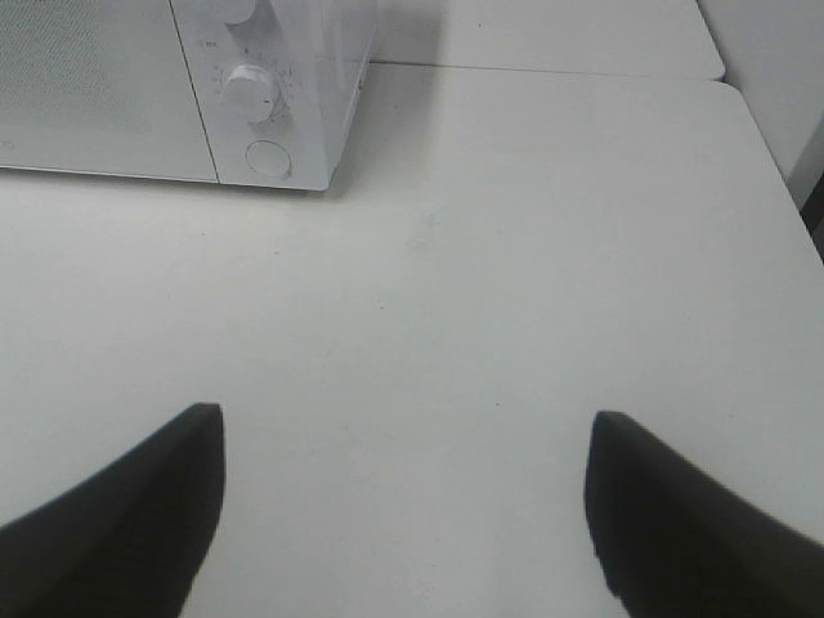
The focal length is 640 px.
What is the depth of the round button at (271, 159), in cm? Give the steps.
Physical span: about 3.6 cm
Edge pixels: (246, 154), (291, 164)
Apparent span = sqrt((291 - 246)^2 + (164 - 154)^2) = 46 px
Distance = focal length * physical span / apparent span = 640 * 3.6 / 46 = 50.1 cm
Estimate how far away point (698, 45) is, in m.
0.716
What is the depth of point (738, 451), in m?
0.386
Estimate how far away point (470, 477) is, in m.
0.372
